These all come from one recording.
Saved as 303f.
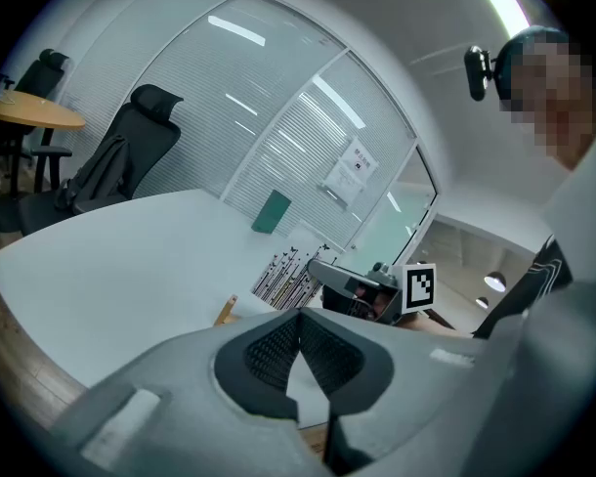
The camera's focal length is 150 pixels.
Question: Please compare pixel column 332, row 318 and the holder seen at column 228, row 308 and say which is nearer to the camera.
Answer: pixel column 332, row 318

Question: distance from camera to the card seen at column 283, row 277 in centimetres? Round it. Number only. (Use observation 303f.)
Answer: 22

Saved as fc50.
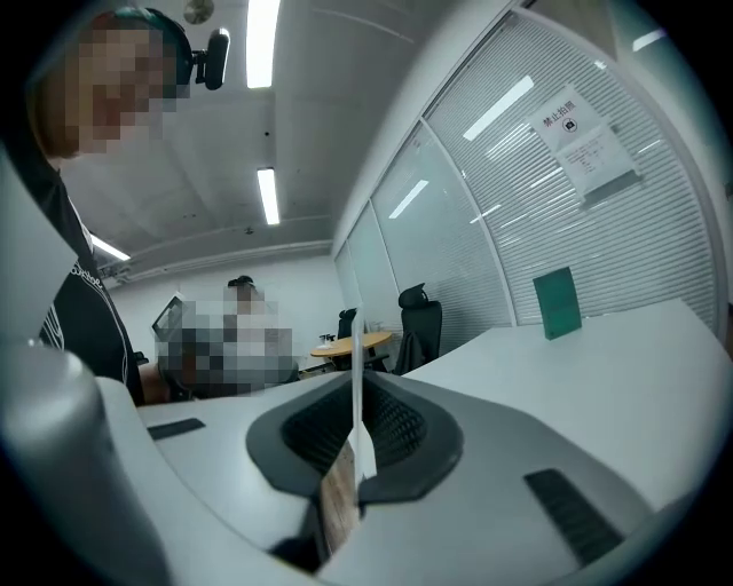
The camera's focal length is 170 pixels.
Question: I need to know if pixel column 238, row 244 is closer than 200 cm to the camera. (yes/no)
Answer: no

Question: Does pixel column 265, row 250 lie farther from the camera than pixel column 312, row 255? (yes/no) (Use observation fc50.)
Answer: no

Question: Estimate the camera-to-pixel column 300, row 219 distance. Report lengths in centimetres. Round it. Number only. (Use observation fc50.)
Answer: 324

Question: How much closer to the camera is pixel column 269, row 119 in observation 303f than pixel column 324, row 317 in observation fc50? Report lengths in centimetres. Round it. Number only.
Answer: 319

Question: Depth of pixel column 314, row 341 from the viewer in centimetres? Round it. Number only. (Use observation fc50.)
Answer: 384

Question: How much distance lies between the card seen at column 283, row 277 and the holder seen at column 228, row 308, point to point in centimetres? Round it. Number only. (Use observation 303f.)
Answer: 11

